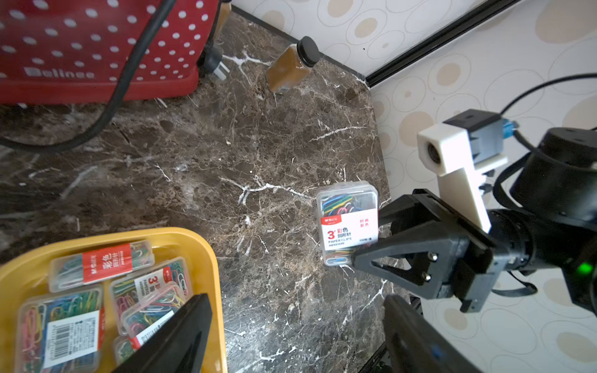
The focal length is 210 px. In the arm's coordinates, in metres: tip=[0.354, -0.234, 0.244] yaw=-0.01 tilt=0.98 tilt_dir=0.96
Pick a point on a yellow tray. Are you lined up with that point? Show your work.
Yellow tray: pixel (202, 262)
Going straight down, the gripper lands at: (183, 272)
Offset right in the picture ≈ 0.014 m
Offset up in the picture ≈ 0.011 m
Picture right, in the arm's axes = (cos(yaw), sin(yaw)) = (cos(-0.01), sin(-0.01)) = (1.000, -0.010)
Picture up, in the arm's axes = (-sin(yaw), cos(yaw)) = (0.010, 1.000)
Move = offset right * picture right + offset up * picture up = 0.014 * (1.000, -0.010) + 0.011 * (0.010, 1.000) = (0.014, 0.011) m
Goal = tip + move = (0.354, -0.234) + (0.014, 0.011) = (0.368, -0.223) m
Distance to move = sqrt(0.014^2 + 0.011^2) = 0.018 m
Lined up (within 0.02 m)? 0.018 < 0.02, so yes
